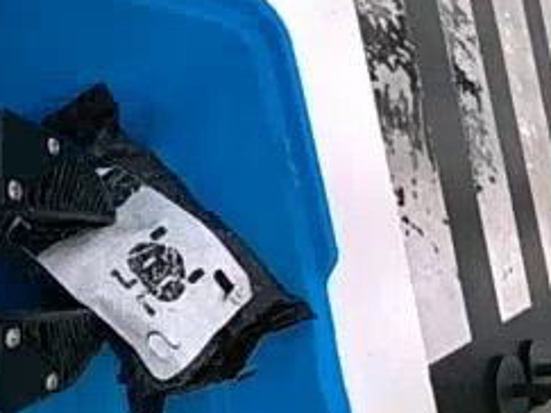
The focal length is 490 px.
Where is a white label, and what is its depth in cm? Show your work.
Pixel: (148, 268)
Edge pixels: (104, 227), (215, 334)
Size in the image = √((215 - 104)² + (334 - 227)²) = 154 px
True size ≈ 5.8 cm
Distance from the camera = focal length × true size / size in the image = 490 × 5.8 / 154 = 18.5 cm
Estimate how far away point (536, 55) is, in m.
3.212
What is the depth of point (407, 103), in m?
1.962
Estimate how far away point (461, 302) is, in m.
2.049
